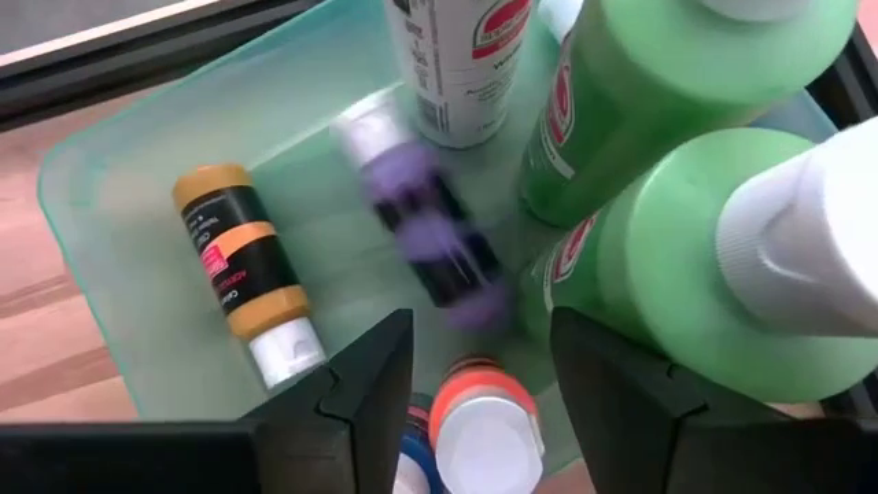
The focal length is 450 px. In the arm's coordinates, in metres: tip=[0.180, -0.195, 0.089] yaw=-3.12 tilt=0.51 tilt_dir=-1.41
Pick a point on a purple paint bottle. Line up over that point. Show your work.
Purple paint bottle: pixel (421, 213)
Where the gripper would land: (487, 318)
Error right in the picture ≈ -0.025 m
Error up in the picture ≈ 0.042 m
Picture right, in the arm's axes = (cos(yaw), sin(yaw)) = (cos(-3.12), sin(-3.12)) = (-1.000, -0.022)
Picture up, in the arm's axes = (-sin(yaw), cos(yaw)) = (0.022, -1.000)
Move = error right × picture right + error up × picture up = -0.025 × (-1.000, -0.022) + 0.042 × (0.022, -1.000) = (0.026, -0.041) m
New position = tip + move = (0.180, -0.195) + (0.026, -0.041) = (0.206, -0.236) m
Distance to move = √(0.026² + (-0.041)²) = 0.049 m
Lined up before the move (within 0.02 m)? 0.049 ≥ 0.02, so no
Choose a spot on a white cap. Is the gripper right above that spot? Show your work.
White cap: pixel (797, 231)
Where the gripper would land: (487, 318)
Error right in the picture ≈ 0.037 m
Error up in the picture ≈ 0.012 m
Picture right, in the arm's axes = (cos(yaw), sin(yaw)) = (cos(-3.12), sin(-3.12)) = (-1.000, -0.022)
Picture up, in the arm's axes = (-sin(yaw), cos(yaw)) = (0.022, -1.000)
Move = error right × picture right + error up × picture up = 0.037 × (-1.000, -0.022) + 0.012 × (0.022, -1.000) = (-0.037, -0.013) m
New position = tip + move = (0.180, -0.195) + (-0.037, -0.013) = (0.143, -0.208) m
Distance to move = √((-0.037)² + (-0.013)²) = 0.039 m
Lined up (within 0.02 m)? 0.039 ≥ 0.02, so no
